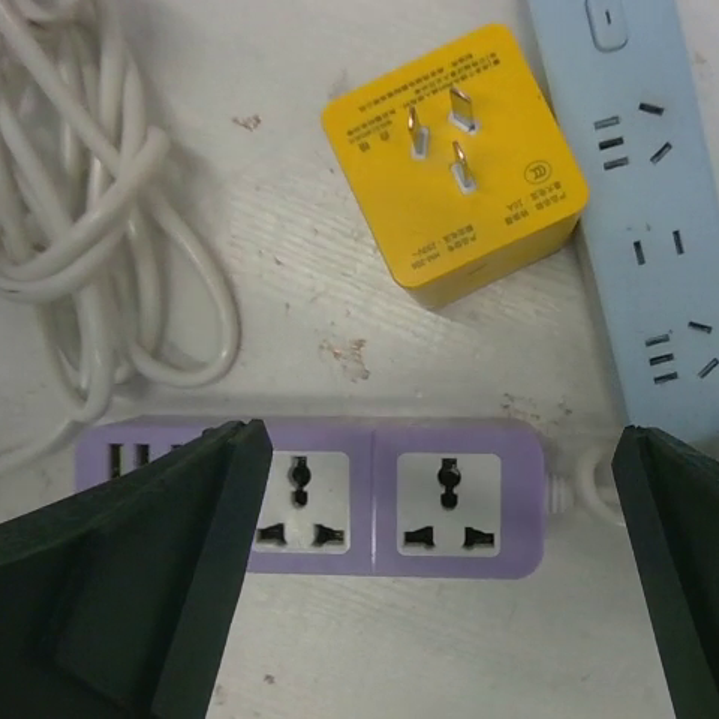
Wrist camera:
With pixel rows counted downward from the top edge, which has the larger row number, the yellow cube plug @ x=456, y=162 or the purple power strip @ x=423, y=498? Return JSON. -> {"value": "the purple power strip"}
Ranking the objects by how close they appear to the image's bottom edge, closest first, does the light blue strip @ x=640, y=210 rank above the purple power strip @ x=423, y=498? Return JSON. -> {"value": "no"}
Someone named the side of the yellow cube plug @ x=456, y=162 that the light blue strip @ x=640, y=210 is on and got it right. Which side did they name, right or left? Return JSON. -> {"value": "right"}
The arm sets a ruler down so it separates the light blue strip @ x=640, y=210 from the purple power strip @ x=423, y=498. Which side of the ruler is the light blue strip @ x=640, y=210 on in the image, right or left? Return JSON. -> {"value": "right"}
